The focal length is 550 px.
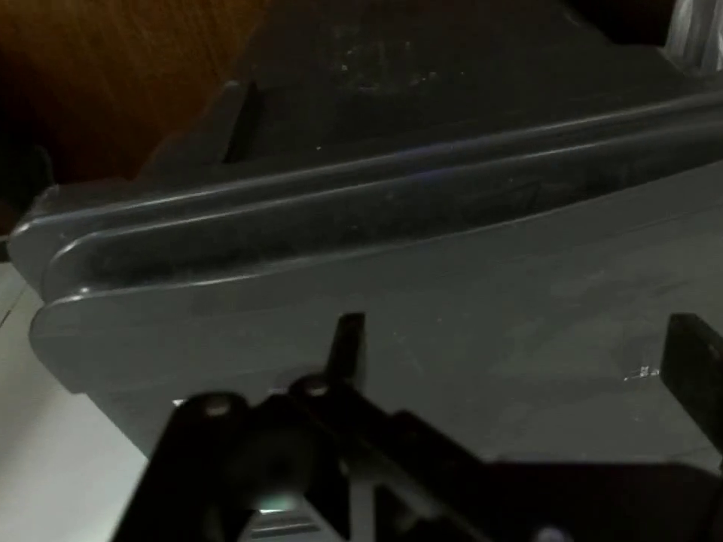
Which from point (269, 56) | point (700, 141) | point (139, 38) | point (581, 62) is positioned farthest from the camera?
point (139, 38)

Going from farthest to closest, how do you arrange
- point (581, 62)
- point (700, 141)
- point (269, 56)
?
point (269, 56)
point (581, 62)
point (700, 141)

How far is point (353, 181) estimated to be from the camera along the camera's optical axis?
341 millimetres

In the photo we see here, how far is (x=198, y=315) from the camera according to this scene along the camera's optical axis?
13.49 inches

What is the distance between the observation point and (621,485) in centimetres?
8.7

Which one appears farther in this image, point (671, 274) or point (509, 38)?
point (509, 38)

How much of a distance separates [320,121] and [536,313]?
0.749ft

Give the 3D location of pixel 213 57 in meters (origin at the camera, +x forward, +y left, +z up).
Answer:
(1.233, 0.318, 0.463)

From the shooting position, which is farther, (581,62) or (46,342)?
(581,62)

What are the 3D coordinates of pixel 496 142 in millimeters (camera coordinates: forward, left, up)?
(335, -83, 79)

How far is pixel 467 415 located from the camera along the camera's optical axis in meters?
0.455

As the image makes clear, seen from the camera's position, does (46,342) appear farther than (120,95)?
No

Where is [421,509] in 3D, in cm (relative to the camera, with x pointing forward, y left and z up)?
(8.1, -0.9, -3.5)

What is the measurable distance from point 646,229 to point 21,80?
1386 millimetres

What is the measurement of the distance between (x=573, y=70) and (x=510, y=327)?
23.0 cm

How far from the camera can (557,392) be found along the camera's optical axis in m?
0.445

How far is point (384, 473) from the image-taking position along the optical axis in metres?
0.087

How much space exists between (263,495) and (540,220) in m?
0.240

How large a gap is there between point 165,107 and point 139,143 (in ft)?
0.386

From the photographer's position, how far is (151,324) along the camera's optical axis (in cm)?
34.9

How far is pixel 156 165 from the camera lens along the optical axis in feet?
1.479

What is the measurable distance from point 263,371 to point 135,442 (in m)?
0.137

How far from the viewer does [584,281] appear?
0.349m
